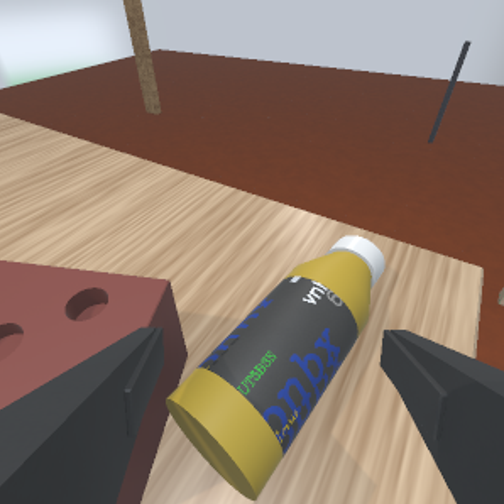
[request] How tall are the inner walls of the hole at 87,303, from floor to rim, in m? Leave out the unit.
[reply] 0.010
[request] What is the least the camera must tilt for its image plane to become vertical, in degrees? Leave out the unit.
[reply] 43
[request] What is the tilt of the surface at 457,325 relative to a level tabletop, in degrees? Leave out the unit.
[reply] 0
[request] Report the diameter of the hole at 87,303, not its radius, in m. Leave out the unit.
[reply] 0.015
